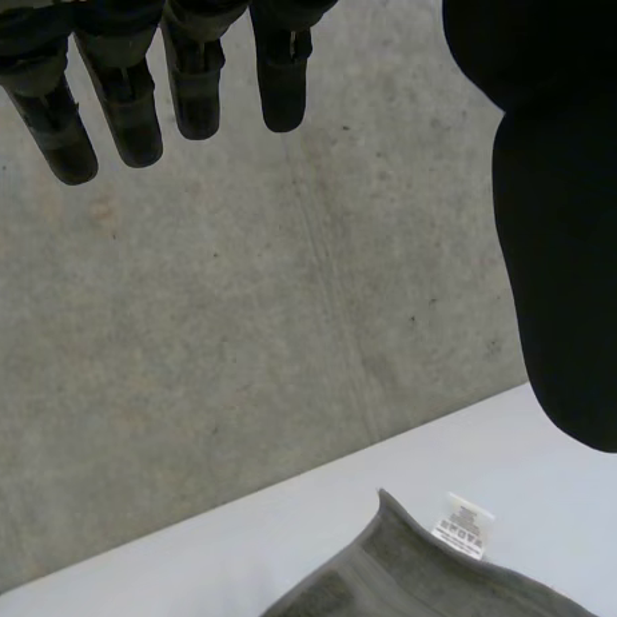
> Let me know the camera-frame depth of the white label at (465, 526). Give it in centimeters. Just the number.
51.8
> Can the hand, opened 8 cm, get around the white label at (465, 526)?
yes
